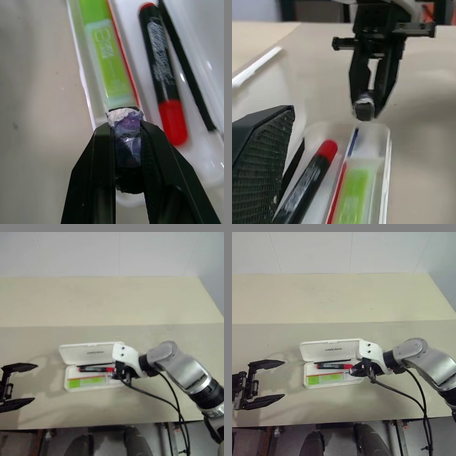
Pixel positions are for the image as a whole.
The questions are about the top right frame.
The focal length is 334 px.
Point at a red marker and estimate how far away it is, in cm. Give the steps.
Pixel: (302, 189)
Endpoints: (291, 191), (311, 201)
Apparent span = √((311 - 291)² + (201 - 191)²) = 22 px
Actual span ≈ 1.8 cm
Depth = focal length × actual span / apparent span = 334 × 1.8 / 22 = 27.3 cm
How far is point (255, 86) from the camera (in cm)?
24.1
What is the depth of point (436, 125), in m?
0.39
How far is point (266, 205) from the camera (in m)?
0.08
